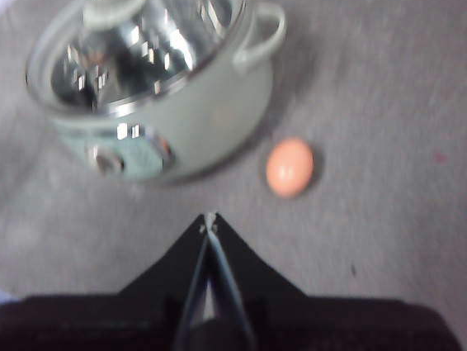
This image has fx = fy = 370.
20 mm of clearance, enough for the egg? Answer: no
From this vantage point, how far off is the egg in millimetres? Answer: 342
